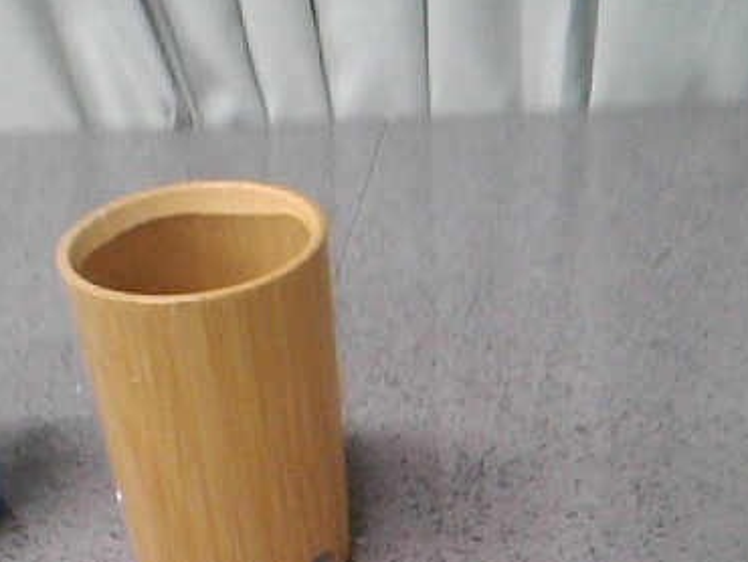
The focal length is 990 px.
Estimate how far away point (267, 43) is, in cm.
70.7
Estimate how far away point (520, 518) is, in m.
0.372
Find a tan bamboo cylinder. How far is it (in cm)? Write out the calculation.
Position in the image: (199, 391)
Endpoints: (101, 426), (339, 377)
Size in pixels = √((339 - 101)² + (426 - 377)²) = 243 px
Real size ≈ 7.6 cm
Distance = focal length · real size / size in pixels = 990 · 7.6 / 243 = 31.0 cm
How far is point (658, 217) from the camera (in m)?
0.554
